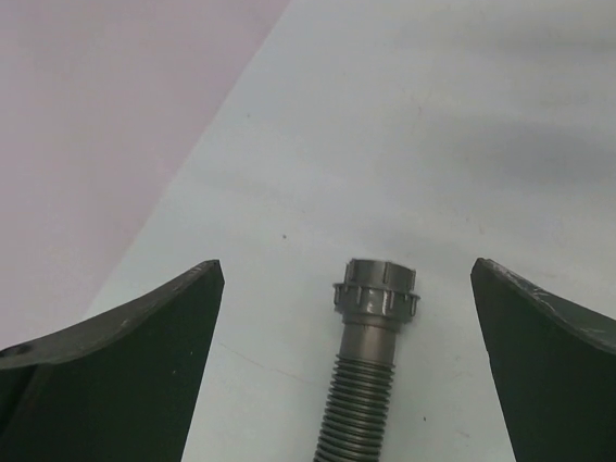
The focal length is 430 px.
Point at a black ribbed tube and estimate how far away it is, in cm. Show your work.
Location: (349, 448)
Endpoints: (325, 414), (385, 425)
Size in the image = sqrt((385 - 325)^2 + (425 - 414)^2) = 61 px
Actual size: about 4.3 cm
Depth = focal length * actual size / size in the image = 430 * 4.3 / 61 = 30.3 cm
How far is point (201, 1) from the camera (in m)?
0.539
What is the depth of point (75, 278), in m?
0.505
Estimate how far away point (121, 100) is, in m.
0.493
